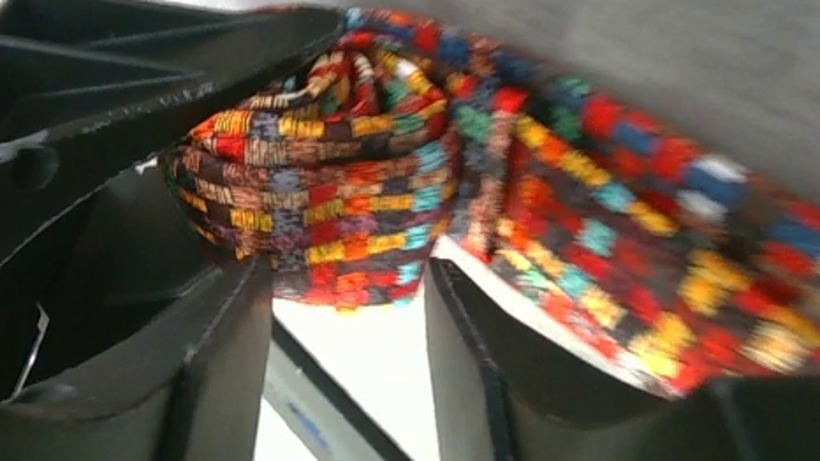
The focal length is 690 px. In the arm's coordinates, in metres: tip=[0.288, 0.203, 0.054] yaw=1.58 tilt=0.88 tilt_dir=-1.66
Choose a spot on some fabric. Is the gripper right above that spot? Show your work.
Fabric: at (428, 131)
Where the gripper would land: (349, 264)
Gap right in the picture ≈ -0.002 m
Gap up in the picture ≈ 0.025 m
Picture right, in the arm's axes = (cos(yaw), sin(yaw)) = (cos(1.58), sin(1.58)) = (-0.009, 1.000)
Picture up, in the arm's axes = (-sin(yaw), cos(yaw)) = (-1.000, -0.009)
Move = gap right × picture right + gap up × picture up = -0.002 × (-0.009, 1.000) + 0.025 × (-1.000, -0.009) = (-0.025, -0.002) m
Target = tip + move = (0.288, 0.203) + (-0.025, -0.002) = (0.263, 0.201) m
Length of the move = √((-0.025)² + (-0.002)²) = 0.025 m
Lined up (within 0.02 m)? 0.025 ≥ 0.02, so no
